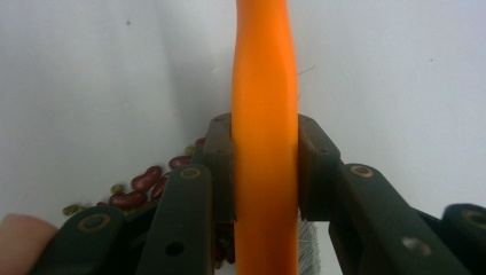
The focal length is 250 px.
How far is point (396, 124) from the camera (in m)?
0.176
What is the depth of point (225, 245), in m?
0.123
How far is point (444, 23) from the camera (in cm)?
19.6
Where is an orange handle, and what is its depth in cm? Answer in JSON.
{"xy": [265, 86], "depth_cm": 7.4}
